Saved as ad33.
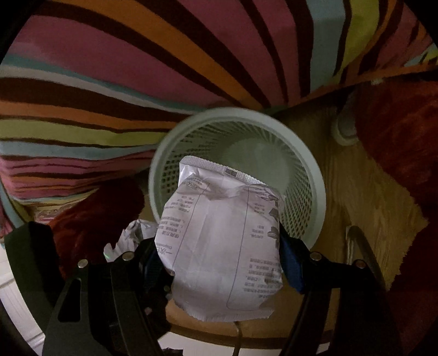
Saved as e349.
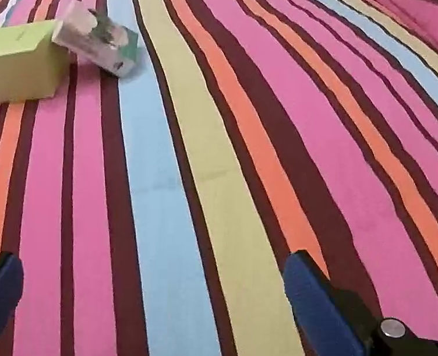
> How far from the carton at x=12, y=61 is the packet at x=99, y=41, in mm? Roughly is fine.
71 millimeters
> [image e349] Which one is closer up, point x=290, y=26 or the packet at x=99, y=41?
the packet at x=99, y=41
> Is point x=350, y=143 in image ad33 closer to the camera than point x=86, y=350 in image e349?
no
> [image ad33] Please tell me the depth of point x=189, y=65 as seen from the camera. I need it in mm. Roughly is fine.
95 millimeters
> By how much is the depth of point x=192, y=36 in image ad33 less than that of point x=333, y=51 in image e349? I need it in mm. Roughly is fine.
237 millimeters
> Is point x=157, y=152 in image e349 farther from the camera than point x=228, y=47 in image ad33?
yes
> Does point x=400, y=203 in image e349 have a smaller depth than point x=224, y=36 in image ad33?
no
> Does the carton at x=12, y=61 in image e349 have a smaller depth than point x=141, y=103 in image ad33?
no
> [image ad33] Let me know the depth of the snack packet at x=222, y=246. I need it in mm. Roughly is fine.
81 millimeters
